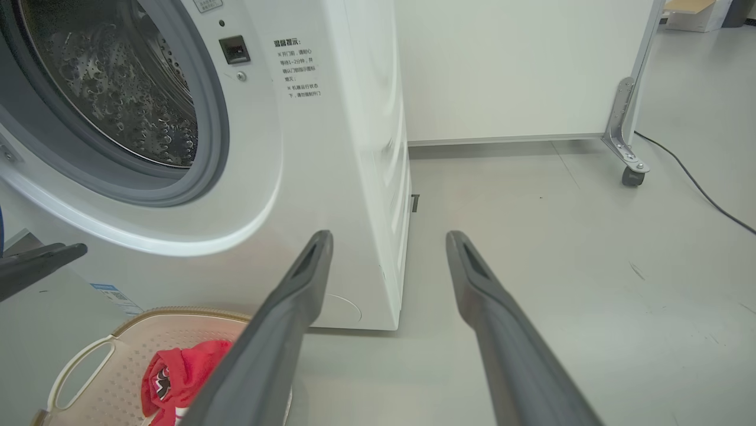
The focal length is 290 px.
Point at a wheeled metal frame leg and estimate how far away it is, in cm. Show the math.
Position in the image: (636, 170)
Edges: (616, 93), (630, 185)
Size in the image = sqrt((630 - 616)**2 + (185 - 93)**2) = 93 px
Physical size ~ 25.1 cm
Distance = focal length * physical size / size in the image = 290 * 25.1 / 93 = 78.3 cm
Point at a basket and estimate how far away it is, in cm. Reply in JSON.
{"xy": [169, 327], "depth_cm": 47.4}
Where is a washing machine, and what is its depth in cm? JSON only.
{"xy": [121, 151], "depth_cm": 43.7}
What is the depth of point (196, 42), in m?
0.26
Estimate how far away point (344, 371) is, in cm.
50.4
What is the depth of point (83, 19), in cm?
47.0
